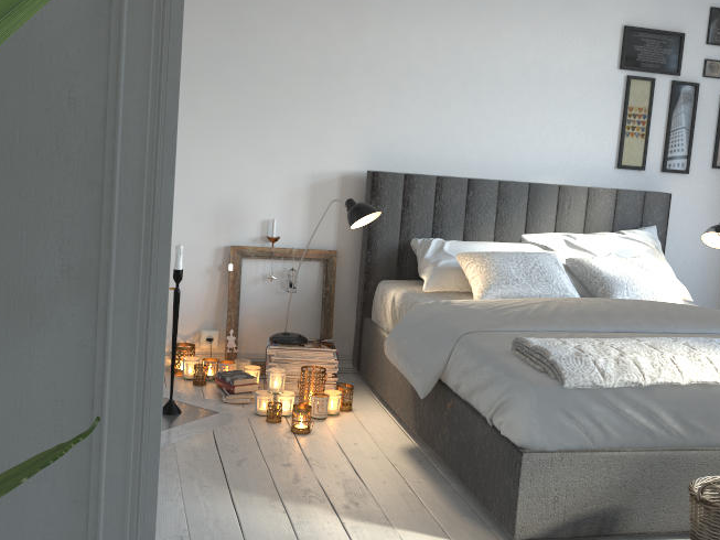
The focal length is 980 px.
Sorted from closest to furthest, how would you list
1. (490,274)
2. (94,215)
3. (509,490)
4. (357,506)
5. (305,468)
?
1. (94,215)
2. (509,490)
3. (357,506)
4. (305,468)
5. (490,274)

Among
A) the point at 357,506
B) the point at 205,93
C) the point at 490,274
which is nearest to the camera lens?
the point at 357,506

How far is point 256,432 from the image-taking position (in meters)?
3.98

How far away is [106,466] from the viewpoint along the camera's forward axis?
43.1 inches

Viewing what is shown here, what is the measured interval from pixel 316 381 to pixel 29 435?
10.6 ft

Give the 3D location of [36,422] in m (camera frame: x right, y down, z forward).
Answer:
(-0.34, 0.16, 1.07)

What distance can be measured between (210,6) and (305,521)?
8.55ft

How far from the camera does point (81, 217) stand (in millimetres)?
1051

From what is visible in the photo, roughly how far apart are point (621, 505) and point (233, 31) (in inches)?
113

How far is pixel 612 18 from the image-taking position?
5123 millimetres

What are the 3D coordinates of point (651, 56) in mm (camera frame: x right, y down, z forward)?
(1578, -1158, 5199)

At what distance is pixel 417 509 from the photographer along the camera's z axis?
3.28 metres

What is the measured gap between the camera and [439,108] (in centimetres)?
498

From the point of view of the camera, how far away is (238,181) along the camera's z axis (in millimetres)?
4808

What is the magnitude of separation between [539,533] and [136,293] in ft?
7.30

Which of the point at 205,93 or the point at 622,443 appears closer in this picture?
the point at 622,443

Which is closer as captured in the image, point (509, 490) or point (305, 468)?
point (509, 490)

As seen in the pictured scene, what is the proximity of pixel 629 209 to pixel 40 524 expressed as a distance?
14.6ft

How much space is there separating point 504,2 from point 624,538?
2904 mm

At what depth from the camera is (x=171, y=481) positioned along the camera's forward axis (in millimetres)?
3401

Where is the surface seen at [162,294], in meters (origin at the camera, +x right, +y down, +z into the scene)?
(-0.21, 0.03, 1.08)

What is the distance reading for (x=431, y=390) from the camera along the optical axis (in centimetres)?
381

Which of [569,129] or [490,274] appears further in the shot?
[569,129]
